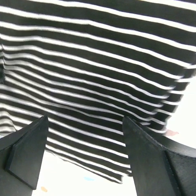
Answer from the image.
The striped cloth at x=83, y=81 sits 35 millimeters from the gripper's fingertips.
